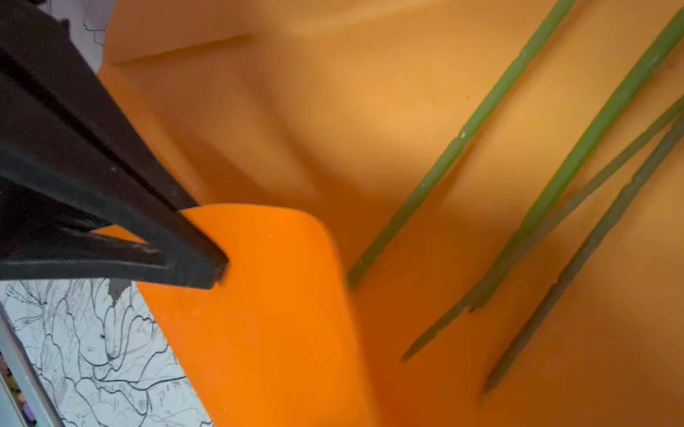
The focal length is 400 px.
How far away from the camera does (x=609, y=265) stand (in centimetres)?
12.5

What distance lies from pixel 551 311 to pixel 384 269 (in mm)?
61

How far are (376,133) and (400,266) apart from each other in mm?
52

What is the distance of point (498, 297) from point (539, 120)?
0.061 meters

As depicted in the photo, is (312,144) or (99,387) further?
(99,387)

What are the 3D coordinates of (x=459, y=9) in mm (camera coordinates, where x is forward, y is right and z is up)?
(163, 46, 73)

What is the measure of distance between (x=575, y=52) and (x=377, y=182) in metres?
0.082

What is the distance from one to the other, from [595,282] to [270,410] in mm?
112

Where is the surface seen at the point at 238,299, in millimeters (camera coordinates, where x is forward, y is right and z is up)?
(126, -32, -26)

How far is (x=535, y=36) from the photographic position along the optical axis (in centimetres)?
14.7

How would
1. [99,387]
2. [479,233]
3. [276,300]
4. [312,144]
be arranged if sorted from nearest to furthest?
[276,300], [479,233], [312,144], [99,387]

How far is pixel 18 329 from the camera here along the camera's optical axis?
237mm

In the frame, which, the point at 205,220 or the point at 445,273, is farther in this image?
the point at 445,273

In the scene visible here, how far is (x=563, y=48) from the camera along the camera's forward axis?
5.70 inches

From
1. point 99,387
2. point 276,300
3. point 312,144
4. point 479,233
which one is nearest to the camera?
point 276,300

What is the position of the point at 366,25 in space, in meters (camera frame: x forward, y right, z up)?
(0.179, 0.011, 0.073)

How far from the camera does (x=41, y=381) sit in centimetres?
22.1

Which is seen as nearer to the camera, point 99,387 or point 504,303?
point 504,303

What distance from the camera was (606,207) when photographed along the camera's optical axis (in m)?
0.129

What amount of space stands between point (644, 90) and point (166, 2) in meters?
0.227

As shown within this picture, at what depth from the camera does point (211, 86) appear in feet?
0.681

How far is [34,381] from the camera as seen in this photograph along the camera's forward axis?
8.84 inches

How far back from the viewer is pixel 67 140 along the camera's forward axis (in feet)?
0.345
